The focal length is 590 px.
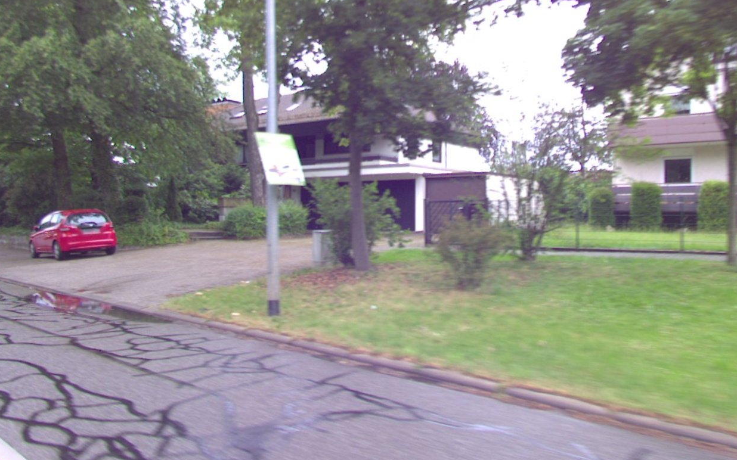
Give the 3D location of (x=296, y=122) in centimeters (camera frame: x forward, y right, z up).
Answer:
(3557, -427, 627)

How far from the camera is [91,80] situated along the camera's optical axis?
18.6m

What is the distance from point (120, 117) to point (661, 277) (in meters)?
16.7

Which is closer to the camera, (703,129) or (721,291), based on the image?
(721,291)

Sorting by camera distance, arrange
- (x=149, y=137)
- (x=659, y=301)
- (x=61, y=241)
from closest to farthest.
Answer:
1. (x=659, y=301)
2. (x=61, y=241)
3. (x=149, y=137)

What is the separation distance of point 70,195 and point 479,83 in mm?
22627

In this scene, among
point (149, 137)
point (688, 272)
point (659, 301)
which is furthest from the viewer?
point (149, 137)

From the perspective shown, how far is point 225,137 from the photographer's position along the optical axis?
75.2 ft

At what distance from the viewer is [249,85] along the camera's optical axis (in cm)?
2505

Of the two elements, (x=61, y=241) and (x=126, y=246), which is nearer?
(x=61, y=241)

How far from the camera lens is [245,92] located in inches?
984

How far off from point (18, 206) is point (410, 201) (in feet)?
57.5

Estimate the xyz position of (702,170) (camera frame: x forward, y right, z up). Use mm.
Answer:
(24265, 14173, 2430)

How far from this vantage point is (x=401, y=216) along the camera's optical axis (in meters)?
12.7

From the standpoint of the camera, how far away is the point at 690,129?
23.3 m

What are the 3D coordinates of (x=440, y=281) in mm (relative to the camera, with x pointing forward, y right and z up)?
(10787, 1322, -901)

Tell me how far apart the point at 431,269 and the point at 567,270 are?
8.67 feet

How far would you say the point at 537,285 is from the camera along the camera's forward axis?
9695 millimetres

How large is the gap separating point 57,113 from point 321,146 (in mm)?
20626

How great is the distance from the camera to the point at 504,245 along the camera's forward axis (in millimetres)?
9705

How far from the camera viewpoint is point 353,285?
1100 centimetres

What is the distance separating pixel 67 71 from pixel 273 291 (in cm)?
1087

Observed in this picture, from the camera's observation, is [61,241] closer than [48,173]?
Yes
